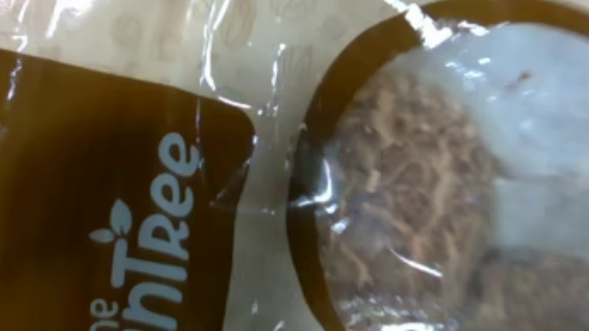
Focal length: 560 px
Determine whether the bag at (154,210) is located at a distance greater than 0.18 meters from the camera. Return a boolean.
False

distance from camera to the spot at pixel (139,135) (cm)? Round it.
About 10 centimeters.

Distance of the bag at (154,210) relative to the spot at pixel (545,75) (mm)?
About 77 millimeters.

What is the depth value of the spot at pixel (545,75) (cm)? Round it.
About 11 centimeters.

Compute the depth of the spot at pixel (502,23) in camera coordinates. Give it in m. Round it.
About 0.11 meters.

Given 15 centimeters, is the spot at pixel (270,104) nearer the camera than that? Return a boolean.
True

